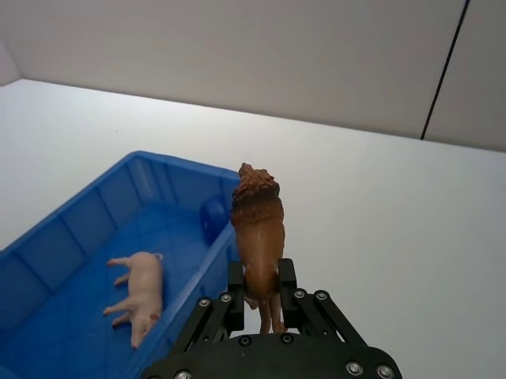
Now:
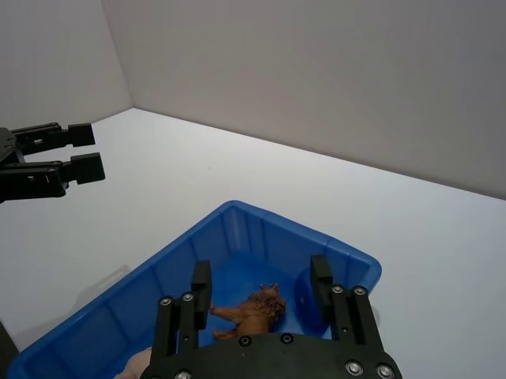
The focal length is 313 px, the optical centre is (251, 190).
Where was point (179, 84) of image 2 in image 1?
[71, 48]
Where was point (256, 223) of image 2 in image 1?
[161, 169]
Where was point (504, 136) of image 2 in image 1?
[364, 78]
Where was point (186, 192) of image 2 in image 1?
[93, 156]
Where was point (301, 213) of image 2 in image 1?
[207, 161]
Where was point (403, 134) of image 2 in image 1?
[290, 83]
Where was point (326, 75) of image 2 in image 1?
[218, 31]
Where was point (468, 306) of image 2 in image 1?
[340, 212]
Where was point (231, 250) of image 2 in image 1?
[142, 199]
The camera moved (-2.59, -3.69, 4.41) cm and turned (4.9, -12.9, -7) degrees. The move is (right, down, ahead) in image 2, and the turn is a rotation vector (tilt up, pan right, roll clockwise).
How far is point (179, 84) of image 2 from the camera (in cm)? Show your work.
In image 1: (71, 48)
Lens distortion: small
Corrected for the turn = (71, 48) rotated by (-4.9, 12.9, 7) degrees = (174, 76)
Disparity in y = 76 - 84 = -8 px, too small to triangulate
Depth by eye ~ 73.5 cm
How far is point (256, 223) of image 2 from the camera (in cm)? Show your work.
In image 1: (161, 169)
Lens distortion: small
Corrected for the turn = (161, 169) rotated by (-4.9, 12.9, 7) degrees = (235, 190)
Disparity in y = 190 - 223 = -33 px
Pixels from centre = 190 - 190 = 0 px
Depth = (focal length * move down - pixels from centre * move ahead) / disparity = (313 * (-3.69) - 0 * 4.41) / (-33) = (-1154.97 - 0) / (-33) = -1154.97 / (-33) = 35.0 cm
